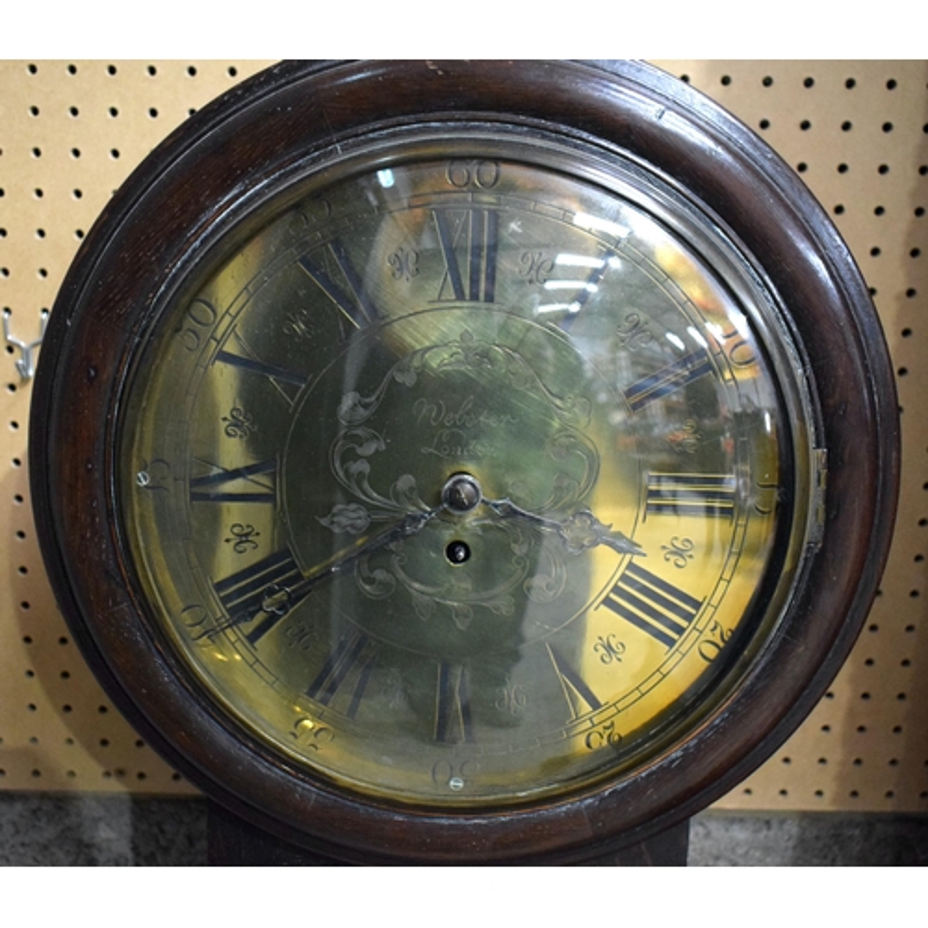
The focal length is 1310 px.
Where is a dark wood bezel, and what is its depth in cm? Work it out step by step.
Pixel: (453, 99)
Endpoints: (38, 403), (891, 448)
Span in pixels = √((891 − 38)² + (448 − 403)²) = 854 px
True span ≈ 42.4 cm
Depth = focal length × true span / span in pixels = 1310 × 42.4 / 854 = 65.0 cm
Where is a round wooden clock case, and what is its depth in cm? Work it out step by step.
Pixel: (463, 455)
Endpoints: (32, 440), (893, 470)
Span in pixels = √((893 − 32)² + (470 − 440)²) = 862 px
True span ≈ 43.1 cm
Depth = focal length × true span / span in pixels = 1310 × 43.1 / 862 = 65.5 cm
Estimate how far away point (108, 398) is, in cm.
64.4
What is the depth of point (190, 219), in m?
0.639
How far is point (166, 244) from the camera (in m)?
0.640
